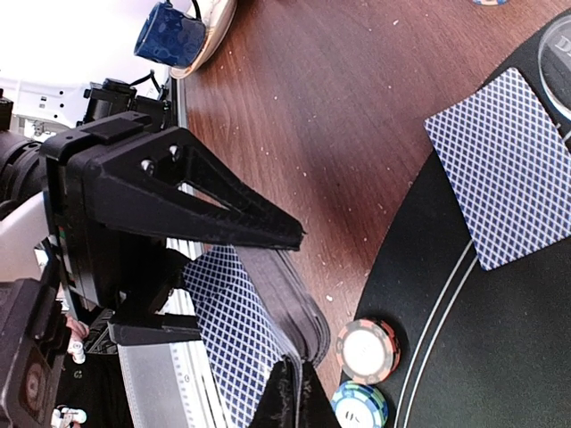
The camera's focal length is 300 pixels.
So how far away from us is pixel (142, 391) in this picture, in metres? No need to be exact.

0.49 m

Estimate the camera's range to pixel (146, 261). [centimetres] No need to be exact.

15 cm

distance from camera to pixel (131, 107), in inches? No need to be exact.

16 in

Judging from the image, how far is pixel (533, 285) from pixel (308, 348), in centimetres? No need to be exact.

11 cm

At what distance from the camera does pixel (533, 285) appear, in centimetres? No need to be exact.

10 cm

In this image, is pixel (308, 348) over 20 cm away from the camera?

no

